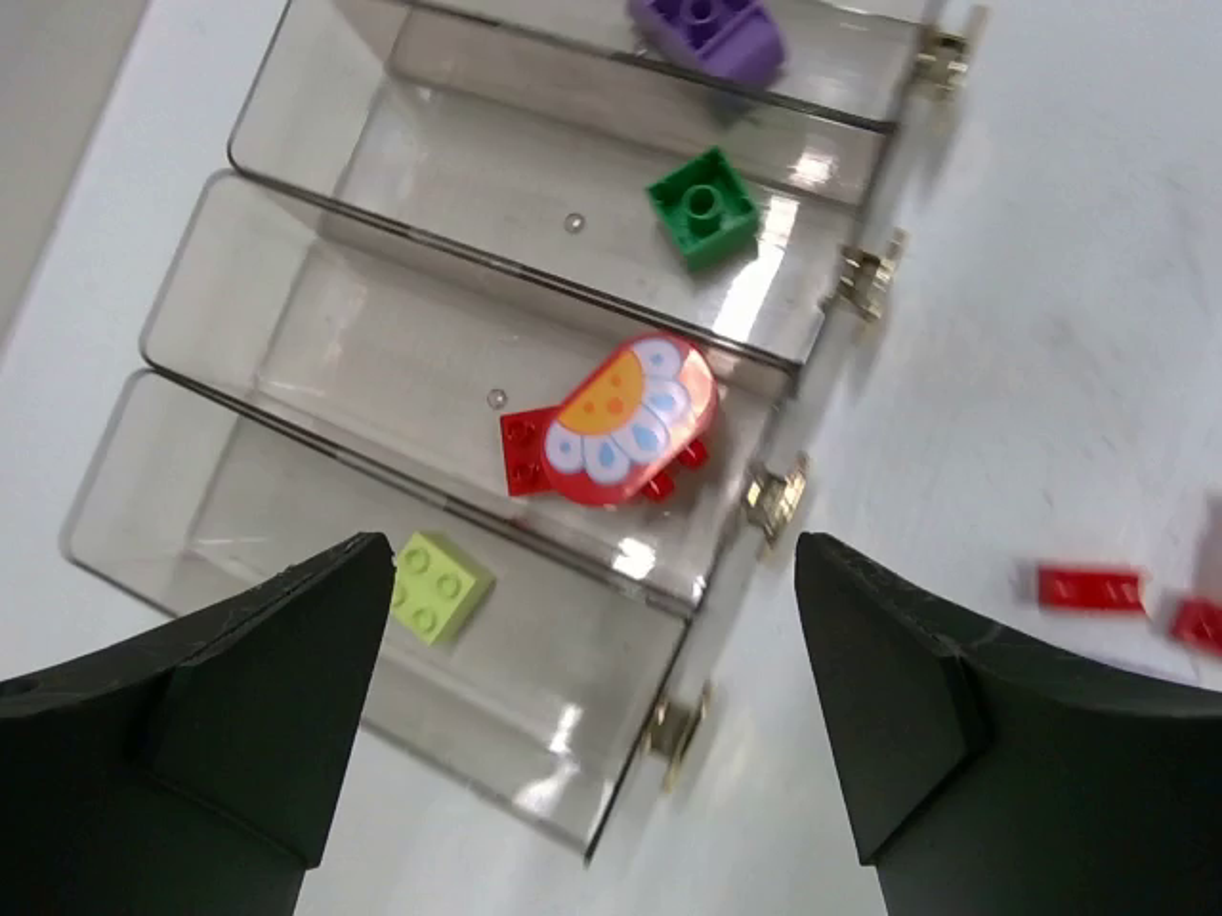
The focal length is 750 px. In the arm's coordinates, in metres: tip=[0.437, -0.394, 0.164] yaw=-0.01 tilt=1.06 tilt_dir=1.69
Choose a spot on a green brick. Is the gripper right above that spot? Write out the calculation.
Green brick: at (443, 582)
Where the gripper would land: (681, 567)
Offset right in the picture ≈ -0.088 m
Offset up in the picture ≈ -0.006 m
Picture right, in the arm's axes = (cos(yaw), sin(yaw)) = (cos(-0.01), sin(-0.01)) = (1.000, -0.010)
Picture up, in the arm's axes = (-sin(yaw), cos(yaw)) = (0.010, 1.000)
Move = offset right · picture right + offset up · picture up = -0.088 · (1.000, -0.010) + (-0.006) · (0.010, 1.000) = (-0.088, -0.005) m
New position = tip + move = (0.437, -0.394) + (-0.088, -0.005) = (0.349, -0.399) m
Distance to move = √((-0.088)² + (-0.005)²) = 0.088 m
Lined up (within 0.02 m)? 0.088 ≥ 0.02, so no
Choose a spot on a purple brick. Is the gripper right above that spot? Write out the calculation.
Purple brick: at (728, 39)
Where the gripper would land: (681, 567)
Offset right in the picture ≈ 0.025 m
Offset up in the picture ≈ 0.196 m
Picture right, in the arm's axes = (cos(yaw), sin(yaw)) = (cos(-0.01), sin(-0.01)) = (1.000, -0.010)
Picture up, in the arm's axes = (-sin(yaw), cos(yaw)) = (0.010, 1.000)
Move = offset right · picture right + offset up · picture up = 0.025 · (1.000, -0.010) + 0.196 · (0.010, 1.000) = (0.027, 0.196) m
New position = tip + move = (0.437, -0.394) + (0.027, 0.196) = (0.464, -0.198) m
Distance to move = √(0.027² + 0.196²) = 0.198 m
Lined up (within 0.02 m)? 0.198 ≥ 0.02, so no
